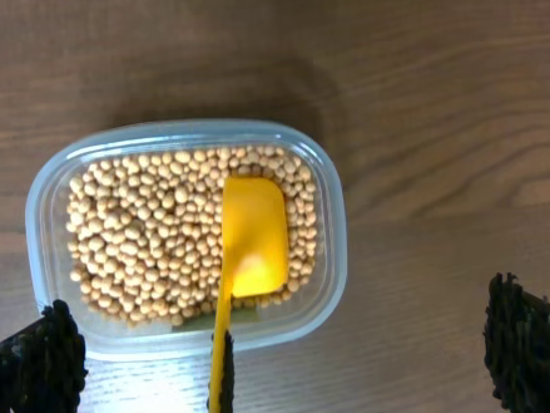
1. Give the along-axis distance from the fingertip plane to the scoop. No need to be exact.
0.11 meters.
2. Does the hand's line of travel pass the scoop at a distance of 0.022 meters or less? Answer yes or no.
No.
